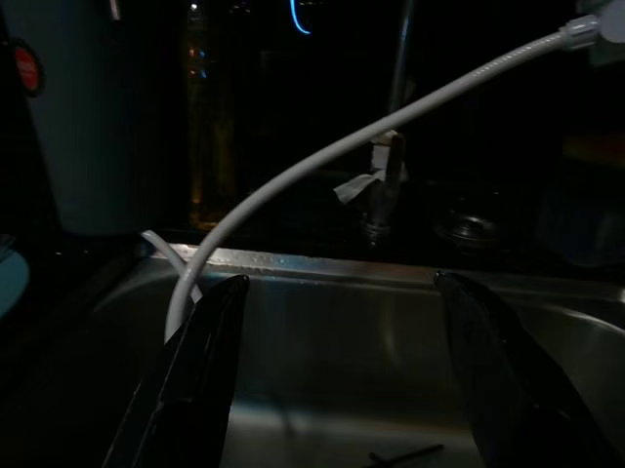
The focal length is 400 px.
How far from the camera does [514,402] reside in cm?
6.9

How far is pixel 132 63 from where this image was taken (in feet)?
1.140

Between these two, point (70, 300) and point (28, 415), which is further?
point (70, 300)

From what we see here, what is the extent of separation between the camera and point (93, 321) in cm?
33.2

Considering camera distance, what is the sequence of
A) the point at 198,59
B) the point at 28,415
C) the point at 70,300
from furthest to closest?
1. the point at 198,59
2. the point at 70,300
3. the point at 28,415

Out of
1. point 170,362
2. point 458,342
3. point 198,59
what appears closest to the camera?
point 170,362

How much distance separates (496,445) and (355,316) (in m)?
0.340

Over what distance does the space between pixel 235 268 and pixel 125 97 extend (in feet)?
0.625

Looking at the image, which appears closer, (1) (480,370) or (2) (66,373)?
(1) (480,370)

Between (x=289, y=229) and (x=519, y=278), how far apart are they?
0.814 ft

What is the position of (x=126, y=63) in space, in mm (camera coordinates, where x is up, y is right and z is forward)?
(146, -164, 344)

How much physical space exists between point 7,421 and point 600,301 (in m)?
0.511

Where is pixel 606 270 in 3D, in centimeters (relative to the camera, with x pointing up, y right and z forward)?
(-4.3, 31.1, 41.5)

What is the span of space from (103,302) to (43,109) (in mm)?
180

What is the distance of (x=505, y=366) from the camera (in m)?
0.073

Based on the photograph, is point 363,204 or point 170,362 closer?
point 170,362

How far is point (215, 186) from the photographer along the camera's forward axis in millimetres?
419

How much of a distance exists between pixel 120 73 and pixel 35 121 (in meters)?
0.097

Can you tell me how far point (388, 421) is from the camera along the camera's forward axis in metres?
0.456

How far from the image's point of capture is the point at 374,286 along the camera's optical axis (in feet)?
1.315

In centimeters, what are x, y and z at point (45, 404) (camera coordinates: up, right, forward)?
(-12.6, -19.3, 28.2)

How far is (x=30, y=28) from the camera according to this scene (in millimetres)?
315

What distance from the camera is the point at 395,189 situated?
38.1 cm
